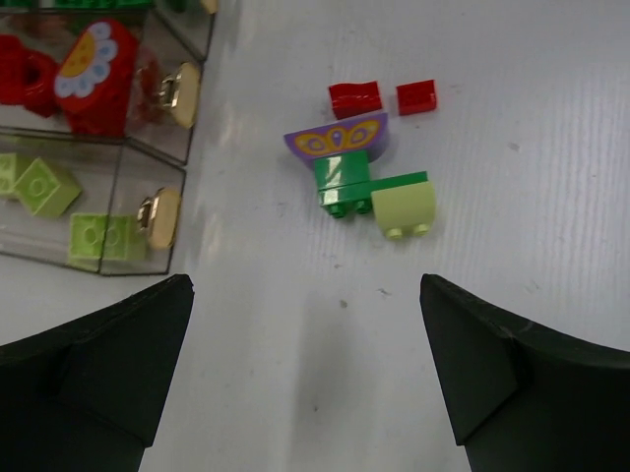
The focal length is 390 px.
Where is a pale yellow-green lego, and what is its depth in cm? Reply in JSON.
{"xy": [404, 208], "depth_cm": 20.4}
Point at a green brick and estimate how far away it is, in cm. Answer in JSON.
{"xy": [46, 189], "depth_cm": 28.2}
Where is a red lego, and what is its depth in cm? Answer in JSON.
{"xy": [352, 98], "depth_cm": 24.7}
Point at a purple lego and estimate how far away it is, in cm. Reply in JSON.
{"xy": [364, 132], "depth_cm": 22.4}
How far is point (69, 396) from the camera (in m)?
0.08
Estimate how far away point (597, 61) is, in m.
0.23
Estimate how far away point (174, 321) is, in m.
0.14
